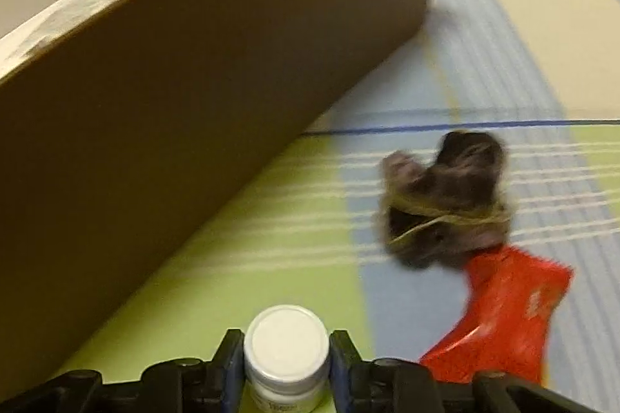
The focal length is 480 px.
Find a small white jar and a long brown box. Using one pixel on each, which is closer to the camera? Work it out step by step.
Small white jar: pixel (287, 361), depth ≈ 12.5 cm
Long brown box: pixel (138, 172), depth ≈ 15.0 cm
Comparison: 12.5 < 15.0
Closer: small white jar
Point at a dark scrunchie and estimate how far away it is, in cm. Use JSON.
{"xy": [448, 205], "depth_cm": 17.4}
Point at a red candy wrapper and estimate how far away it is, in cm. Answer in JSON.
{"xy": [506, 321], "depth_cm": 15.7}
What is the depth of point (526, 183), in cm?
22.2
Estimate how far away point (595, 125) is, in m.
0.245
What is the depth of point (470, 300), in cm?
17.6
